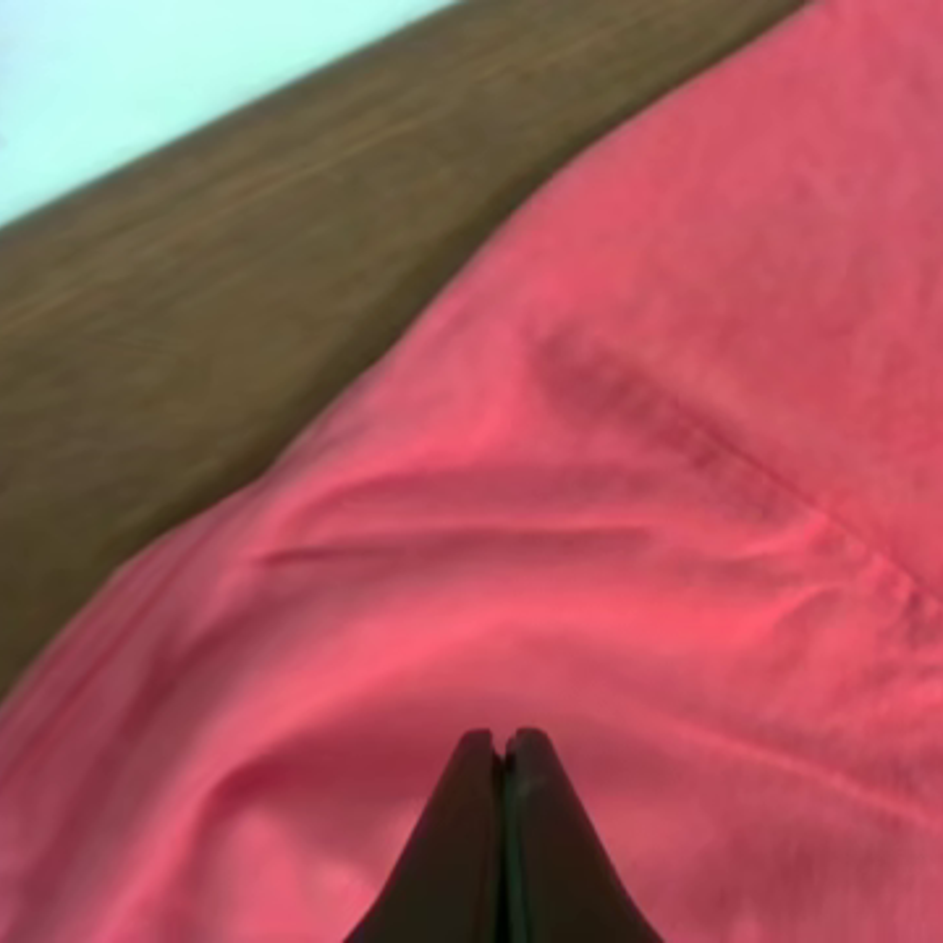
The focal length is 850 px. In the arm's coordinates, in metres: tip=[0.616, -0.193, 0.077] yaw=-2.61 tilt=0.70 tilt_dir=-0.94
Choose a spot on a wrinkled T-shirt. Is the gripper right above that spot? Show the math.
Wrinkled T-shirt: at (855, 394)
Going straight down, the gripper lands at: (541, 735)
Error right in the picture: about 0.066 m
Error up in the picture: about 0.071 m
Picture right, in the arm's axes = (cos(yaw), sin(yaw)) = (cos(-2.61), sin(-2.61)) = (-0.862, -0.507)
Picture up, in the arm's axes = (-sin(yaw), cos(yaw)) = (0.507, -0.862)
Move = error right * picture right + error up * picture up = 0.066 * (-0.862, -0.507) + 0.071 * (0.507, -0.862) = (-0.021, -0.095) m
Goal = tip + move = (0.616, -0.193) + (-0.021, -0.095) = (0.595, -0.288) m
Length of the move = sqrt((-0.021)^2 + (-0.095)^2) = 0.097 m
Lined up (within 0.02 m)? 0.097 >= 0.02, so no
